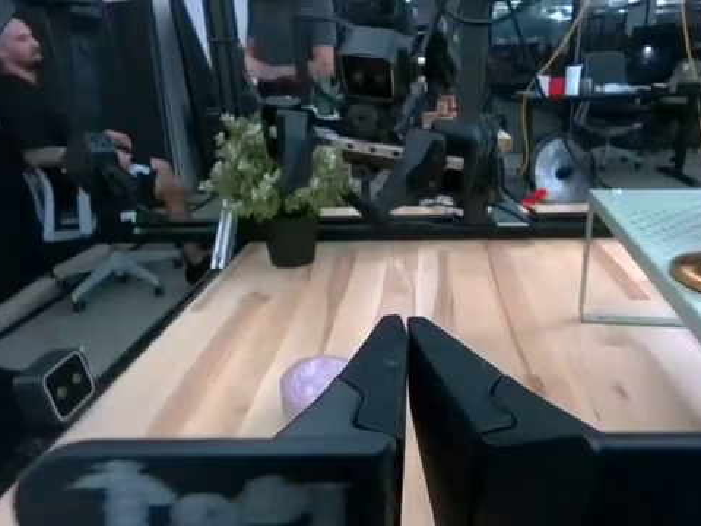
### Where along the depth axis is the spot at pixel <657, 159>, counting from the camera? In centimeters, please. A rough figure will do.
approximately 416 cm

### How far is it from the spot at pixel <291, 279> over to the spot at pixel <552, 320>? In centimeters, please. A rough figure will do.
approximately 33 cm

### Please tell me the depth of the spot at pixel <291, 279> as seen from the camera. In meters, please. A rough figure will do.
approximately 0.64 m

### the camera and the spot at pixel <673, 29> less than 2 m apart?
no

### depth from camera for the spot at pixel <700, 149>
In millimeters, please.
approximately 4144 mm

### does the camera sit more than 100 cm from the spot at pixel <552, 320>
no

